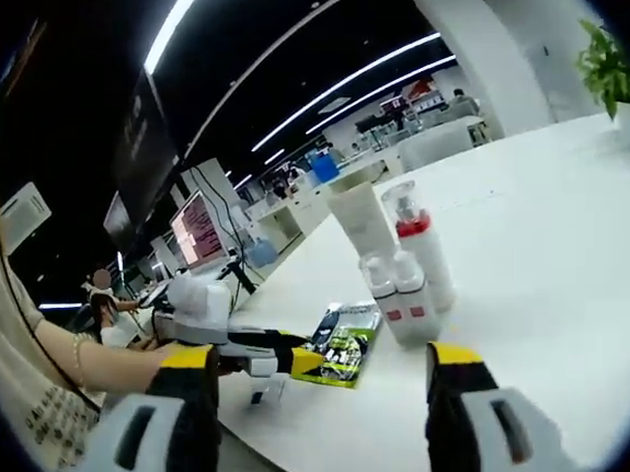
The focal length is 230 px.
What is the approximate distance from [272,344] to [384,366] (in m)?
0.152

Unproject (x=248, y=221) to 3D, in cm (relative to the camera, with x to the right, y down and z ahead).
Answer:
(-119.9, -26.1, 400.8)

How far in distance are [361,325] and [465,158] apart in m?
0.836

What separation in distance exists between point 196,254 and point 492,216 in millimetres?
880

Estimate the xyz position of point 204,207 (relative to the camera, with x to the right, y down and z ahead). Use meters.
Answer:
(-0.333, -0.088, 0.633)

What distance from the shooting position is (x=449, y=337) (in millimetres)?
209

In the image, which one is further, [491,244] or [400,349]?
[491,244]

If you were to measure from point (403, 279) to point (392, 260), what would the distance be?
0.88 inches

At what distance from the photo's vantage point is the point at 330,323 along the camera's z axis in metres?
0.356

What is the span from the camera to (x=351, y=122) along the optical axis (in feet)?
16.681

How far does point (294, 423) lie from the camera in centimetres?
20.7

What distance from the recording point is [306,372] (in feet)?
0.918

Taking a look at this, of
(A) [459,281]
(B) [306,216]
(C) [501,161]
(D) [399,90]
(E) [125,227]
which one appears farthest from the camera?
(D) [399,90]

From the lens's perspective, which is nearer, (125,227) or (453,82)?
(125,227)

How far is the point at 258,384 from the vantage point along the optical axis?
0.993ft

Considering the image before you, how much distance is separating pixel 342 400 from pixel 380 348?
0.270ft

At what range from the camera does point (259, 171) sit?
17.122 ft

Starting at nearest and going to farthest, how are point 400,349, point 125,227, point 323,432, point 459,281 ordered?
point 323,432, point 400,349, point 459,281, point 125,227

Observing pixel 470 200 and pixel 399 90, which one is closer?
pixel 470 200

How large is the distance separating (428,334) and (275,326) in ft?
1.052

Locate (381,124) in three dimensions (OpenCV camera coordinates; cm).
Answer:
(148.0, -253.0, 458.6)

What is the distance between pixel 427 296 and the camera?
0.208 meters

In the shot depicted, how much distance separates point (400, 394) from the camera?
7.13 inches
